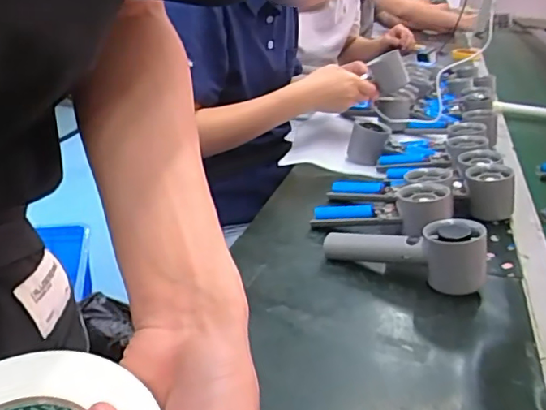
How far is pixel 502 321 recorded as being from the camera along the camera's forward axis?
501 mm

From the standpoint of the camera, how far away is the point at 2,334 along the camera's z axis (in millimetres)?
340

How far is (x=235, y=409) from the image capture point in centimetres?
22.0

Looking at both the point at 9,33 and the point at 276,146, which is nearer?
the point at 9,33

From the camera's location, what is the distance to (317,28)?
5.261ft

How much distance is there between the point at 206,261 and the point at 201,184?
0.175 ft

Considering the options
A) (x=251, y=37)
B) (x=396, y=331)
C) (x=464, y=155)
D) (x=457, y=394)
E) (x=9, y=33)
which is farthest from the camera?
(x=251, y=37)

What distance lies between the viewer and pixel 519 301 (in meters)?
0.529

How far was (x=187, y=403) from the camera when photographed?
0.222m

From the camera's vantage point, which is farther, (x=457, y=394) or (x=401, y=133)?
(x=401, y=133)

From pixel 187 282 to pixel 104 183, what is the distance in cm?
8.4

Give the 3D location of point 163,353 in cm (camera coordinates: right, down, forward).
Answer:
(-4.8, 6.5, 24.5)

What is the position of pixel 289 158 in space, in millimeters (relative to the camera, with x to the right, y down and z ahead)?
(28, -79, 933)

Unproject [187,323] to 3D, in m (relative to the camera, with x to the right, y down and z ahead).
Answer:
(-0.039, 0.054, 0.253)

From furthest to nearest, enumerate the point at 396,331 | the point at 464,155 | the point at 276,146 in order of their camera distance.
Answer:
1. the point at 276,146
2. the point at 464,155
3. the point at 396,331

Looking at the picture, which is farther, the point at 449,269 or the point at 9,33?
the point at 449,269

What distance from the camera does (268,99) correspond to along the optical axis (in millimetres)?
911

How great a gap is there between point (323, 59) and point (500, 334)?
1.374 meters

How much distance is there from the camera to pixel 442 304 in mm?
516

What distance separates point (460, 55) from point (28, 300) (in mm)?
1805

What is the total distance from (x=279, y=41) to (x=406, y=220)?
536 mm

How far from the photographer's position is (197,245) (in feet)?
0.914

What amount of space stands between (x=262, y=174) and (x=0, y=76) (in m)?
0.603
